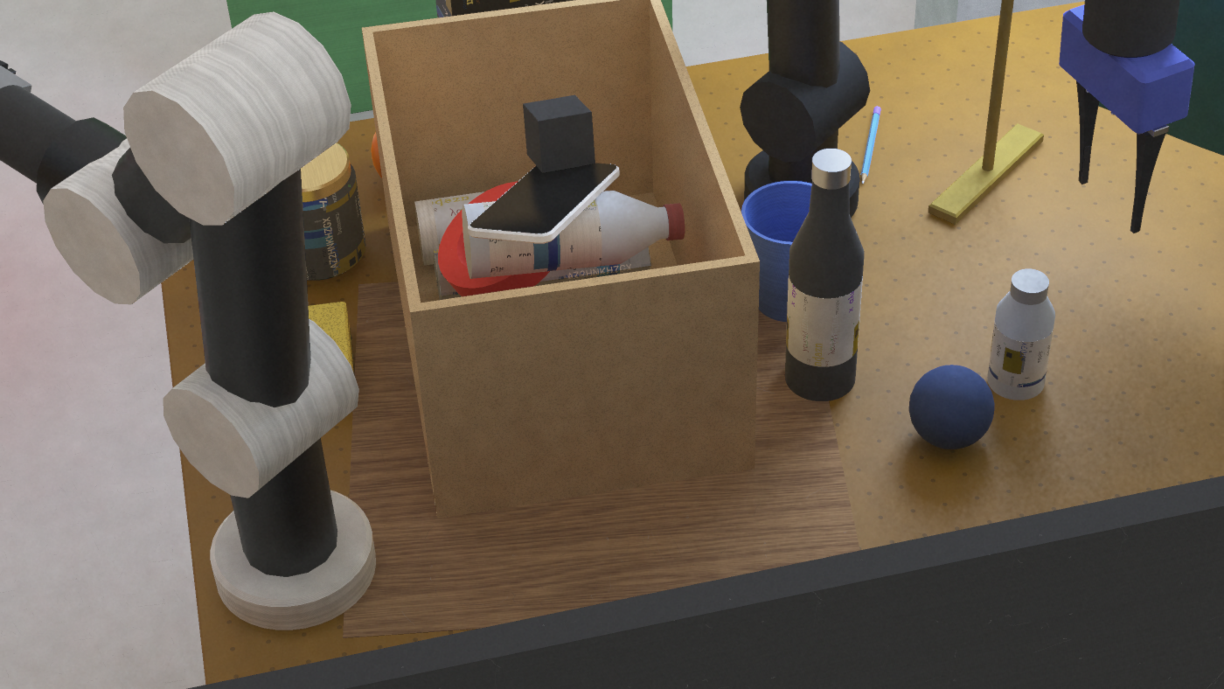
Prompt: What's the depth to the bottle near 1022,337?
Response: From the lens, the bottle near 1022,337 is about 5.3 feet away.

Prompt: Tell me the distance from the camera to the ball near 951,407.
Response: From the lens, the ball near 951,407 is about 5.2 feet away.

Prompt: What's the camera's distance to the point at 185,558?
Response: From where the picture was taken, the point at 185,558 is about 8.2 feet away.

Prompt: Please tell me the depth of the phone near 543,204 as seen from the camera.
Response: The phone near 543,204 sits 5.2 feet from the camera.

Prompt: Find the difference in distance from the camera, the point at 996,126 versus the point at 568,407.
Response: The point at 996,126 is more remote from the camera than the point at 568,407 by 1.0 feet.

Prompt: The point at 484,475 — depth?
Response: The camera is separated from the point at 484,475 by 5.1 feet.

Prompt: Quick one: depth of the point at 205,64?
Response: Relative to the camera, the point at 205,64 sits at a depth of 3.9 feet.

Prompt: In three-dimensional space, how far apart are the ball near 951,407 and the bottle near 1022,337?
Response: The bottle near 1022,337 lies at a distance from the ball near 951,407 of about 0.3 feet.

